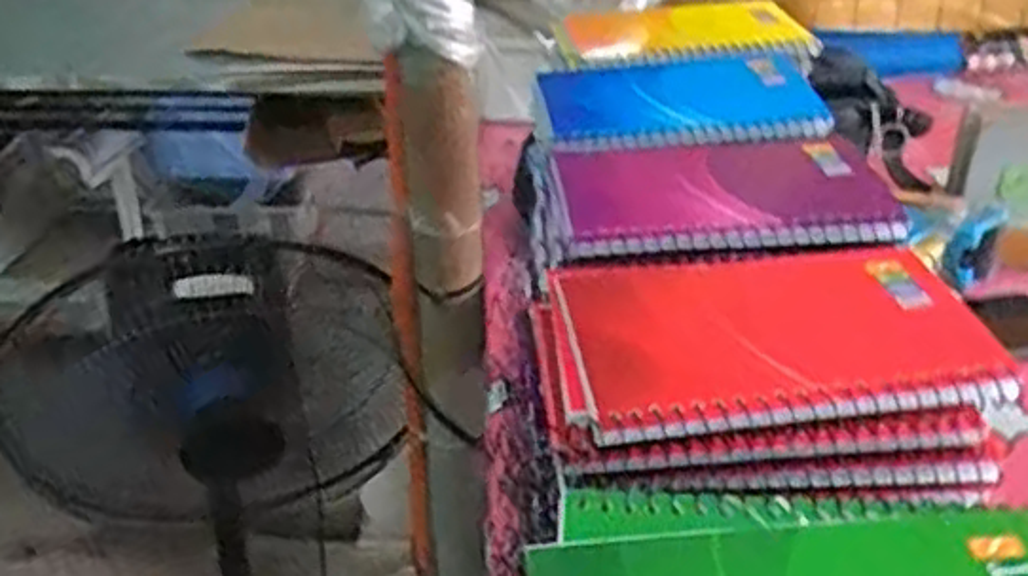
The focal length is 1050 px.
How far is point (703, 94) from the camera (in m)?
0.51
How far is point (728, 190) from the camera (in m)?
0.44
